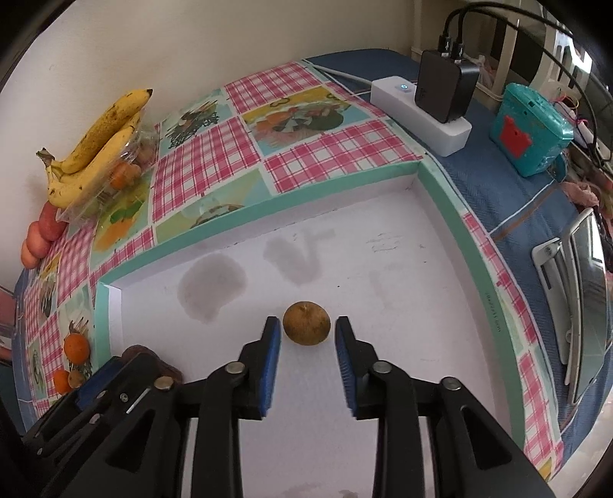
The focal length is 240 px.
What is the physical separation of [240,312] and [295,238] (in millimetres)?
64

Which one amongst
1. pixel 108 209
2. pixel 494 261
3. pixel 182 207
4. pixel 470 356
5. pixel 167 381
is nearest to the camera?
pixel 167 381

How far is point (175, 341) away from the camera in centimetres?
15.2

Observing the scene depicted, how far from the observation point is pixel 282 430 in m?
0.121

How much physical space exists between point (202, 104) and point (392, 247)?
343 millimetres

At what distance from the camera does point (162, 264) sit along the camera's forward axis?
0.166m

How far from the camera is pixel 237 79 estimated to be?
0.287 m

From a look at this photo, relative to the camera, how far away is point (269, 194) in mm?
180

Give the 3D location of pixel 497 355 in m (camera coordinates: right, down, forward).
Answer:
(0.122, 0.059, 0.104)

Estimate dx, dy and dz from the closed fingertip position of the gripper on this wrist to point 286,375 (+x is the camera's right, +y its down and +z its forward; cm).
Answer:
(-1.3, 3.3, 0.5)

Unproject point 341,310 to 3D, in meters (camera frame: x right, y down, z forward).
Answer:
(0.022, 0.029, 0.144)

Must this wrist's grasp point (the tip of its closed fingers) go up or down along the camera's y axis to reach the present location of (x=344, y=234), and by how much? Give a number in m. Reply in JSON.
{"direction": "up", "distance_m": 0.056}

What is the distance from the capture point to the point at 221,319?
15.3 cm

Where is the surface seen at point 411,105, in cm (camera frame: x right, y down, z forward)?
(10.2, -15.2, 17.2)

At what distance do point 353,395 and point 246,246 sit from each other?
5.19 inches

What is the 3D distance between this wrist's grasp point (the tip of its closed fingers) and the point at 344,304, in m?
0.030

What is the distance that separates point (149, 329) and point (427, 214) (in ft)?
0.780

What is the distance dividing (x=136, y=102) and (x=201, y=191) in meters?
0.169

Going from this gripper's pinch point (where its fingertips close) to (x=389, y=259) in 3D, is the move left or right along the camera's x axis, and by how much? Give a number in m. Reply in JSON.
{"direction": "right", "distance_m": 0.055}

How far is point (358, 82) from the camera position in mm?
234

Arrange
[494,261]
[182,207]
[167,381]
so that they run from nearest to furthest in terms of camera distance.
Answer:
[167,381] < [494,261] < [182,207]

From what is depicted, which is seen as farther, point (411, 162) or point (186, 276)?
point (186, 276)

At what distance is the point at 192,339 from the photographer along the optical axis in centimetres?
15.0

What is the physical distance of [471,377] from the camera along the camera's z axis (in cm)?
11.2

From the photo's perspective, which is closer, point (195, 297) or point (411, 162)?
point (411, 162)

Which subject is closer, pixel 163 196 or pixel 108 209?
pixel 163 196

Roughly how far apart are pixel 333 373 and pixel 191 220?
0.534ft
